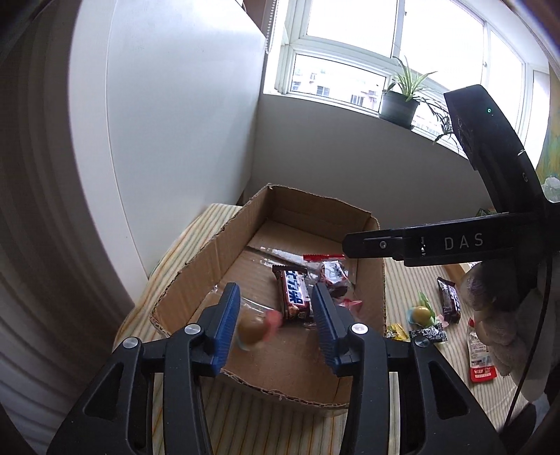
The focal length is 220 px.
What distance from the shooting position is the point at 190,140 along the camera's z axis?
256 millimetres

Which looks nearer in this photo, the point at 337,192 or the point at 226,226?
the point at 226,226

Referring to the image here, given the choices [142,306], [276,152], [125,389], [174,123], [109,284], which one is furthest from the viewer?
[276,152]

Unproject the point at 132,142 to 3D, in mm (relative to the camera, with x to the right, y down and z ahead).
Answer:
(-122, -77, 142)

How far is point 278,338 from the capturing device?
187 millimetres

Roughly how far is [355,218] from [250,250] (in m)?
0.156

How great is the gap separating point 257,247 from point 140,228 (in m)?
0.151

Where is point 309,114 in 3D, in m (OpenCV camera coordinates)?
(0.109, -0.384, 0.623)

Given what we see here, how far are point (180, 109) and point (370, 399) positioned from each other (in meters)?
0.285

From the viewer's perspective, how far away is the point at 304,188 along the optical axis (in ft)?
2.556

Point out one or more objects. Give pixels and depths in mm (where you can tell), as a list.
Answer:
- small dark bar (450, 300): 227 mm
- chocolate bar (296, 296): 207 mm
- green-wrapped round sweet (421, 312): 213 mm
- open cardboard box (210, 259): 203 mm
- black packet (428, 334)
- round brown snack (252, 331): 152 mm

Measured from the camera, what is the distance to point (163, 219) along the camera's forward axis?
0.230 metres

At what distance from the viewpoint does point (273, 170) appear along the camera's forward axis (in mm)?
752

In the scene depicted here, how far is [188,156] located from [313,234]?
0.216 meters

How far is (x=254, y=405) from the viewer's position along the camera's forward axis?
0.440 feet

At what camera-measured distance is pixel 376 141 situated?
64.1cm

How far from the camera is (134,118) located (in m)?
0.134

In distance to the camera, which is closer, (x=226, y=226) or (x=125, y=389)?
(x=125, y=389)
